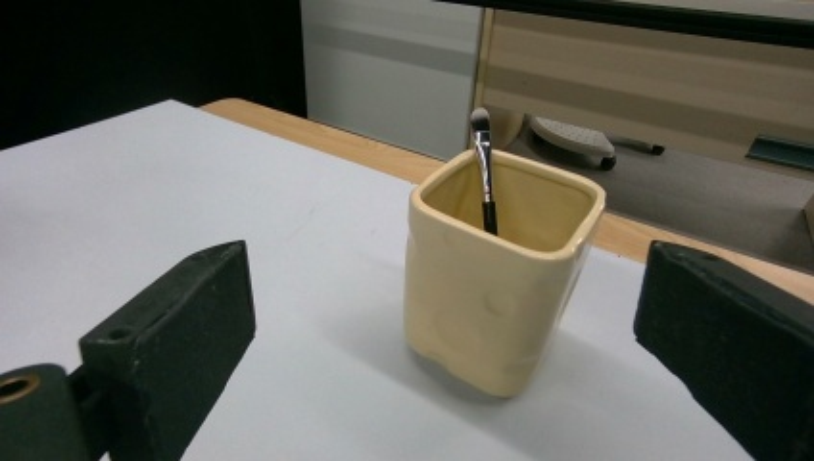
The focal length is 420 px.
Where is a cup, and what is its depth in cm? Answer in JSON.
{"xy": [490, 283], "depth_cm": 18.5}
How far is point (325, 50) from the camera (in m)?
1.670
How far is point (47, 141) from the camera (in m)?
0.479
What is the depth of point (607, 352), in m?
0.261
